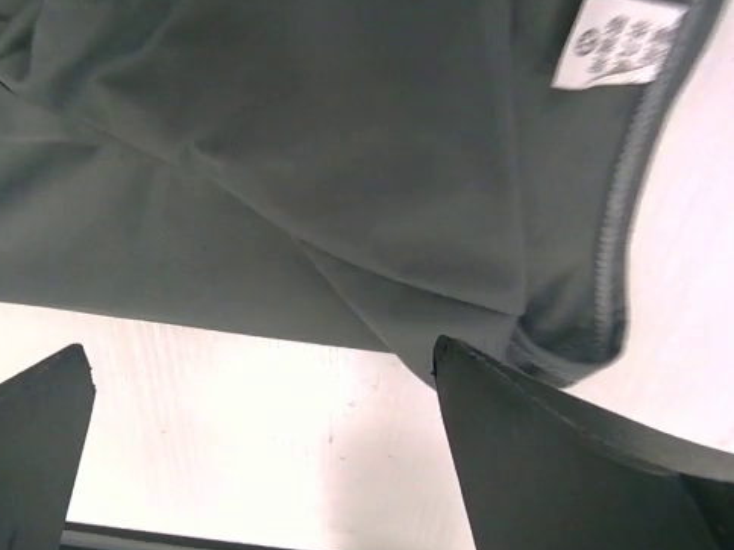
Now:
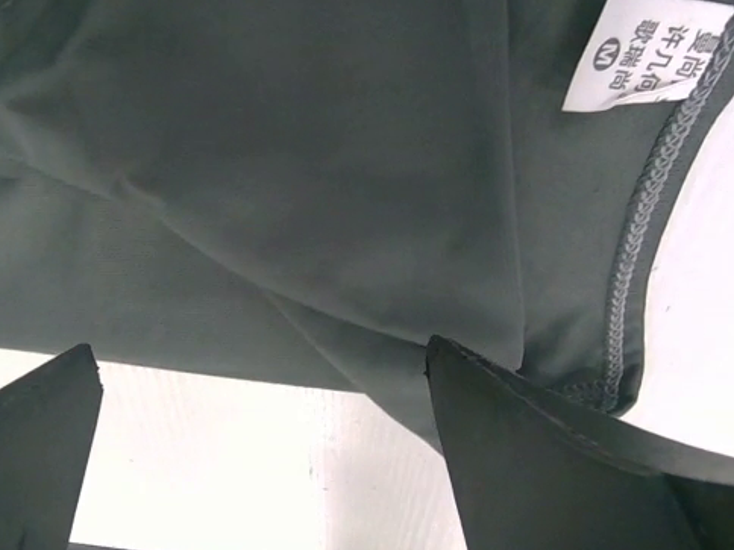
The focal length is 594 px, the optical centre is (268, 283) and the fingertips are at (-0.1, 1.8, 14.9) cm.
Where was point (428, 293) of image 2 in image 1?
[445, 247]
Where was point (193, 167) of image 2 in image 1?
[250, 138]
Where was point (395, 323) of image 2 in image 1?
[417, 275]
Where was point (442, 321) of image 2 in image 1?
[455, 275]
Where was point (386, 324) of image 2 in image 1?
[410, 276]
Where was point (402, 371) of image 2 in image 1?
[422, 324]
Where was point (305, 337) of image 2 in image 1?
[337, 291]
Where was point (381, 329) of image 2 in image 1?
[405, 280]
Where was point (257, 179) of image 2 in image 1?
[303, 148]
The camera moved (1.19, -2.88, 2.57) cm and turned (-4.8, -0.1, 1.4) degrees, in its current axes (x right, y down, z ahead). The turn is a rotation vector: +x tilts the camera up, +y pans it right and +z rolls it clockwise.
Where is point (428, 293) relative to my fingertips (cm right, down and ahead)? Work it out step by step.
In image 1: (445, 247)
Lens distortion: small
With the camera's turn undone = (445, 247) rotated by (4.8, 0.1, -1.4) degrees = (446, 192)
Parallax in y = 192 - 293 = -101 px
Pixels from centre = 192 - 283 = -91 px
Depth = (focal length * move down - pixels from centre * move ahead) / parallax = (594 * (-2.88) - (-91) * 2.57) / (-101) = (-1710.72 - (-233.87)) / (-101) = -1476.85 / (-101) = 14.6 cm
Right of the camera = (x - centre x) * depth / focal length = (428 - 268) * 14.6 / 594 = 3.9 cm
Down from the camera = (y - centre y) * depth / focal length = (293 - 283) * 14.6 / 594 = 0.2 cm
Offset = (right, down, depth) - fingertips = (3.9, 0.2, 14.6) - (-0.1, 1.8, 14.9) = (4.0, -1.6, -0.3) cm
Between the fingers? maybe
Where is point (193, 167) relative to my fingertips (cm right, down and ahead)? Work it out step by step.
In image 1: (250, 138)
Lens distortion: small
With the camera's turn undone = (250, 138) rotated by (4.8, 0.1, -1.4) degrees = (246, 85)
Parallax in y = 85 - 167 = -82 px
Pixels from centre = 85 - 283 = -198 px
Depth = (focal length * move down - pixels from centre * move ahead) / parallax = (594 * (-2.88) - (-198) * 2.57) / (-82) = (-1710.72 - (-508.86)) / (-82) = -1201.86 / (-82) = 14.7 cm
Right of the camera = (x - centre x) * depth / focal length = (193 - 268) * 14.7 / 594 = -1.9 cm
Down from the camera = (y - centre y) * depth / focal length = (167 - 283) * 14.7 / 594 = -2.9 cm
Offset = (right, down, depth) - fingertips = (-1.9, -2.9, 14.7) - (-0.1, 1.8, 14.9) = (-1.8, -4.7, -0.2) cm
Between the fingers? no
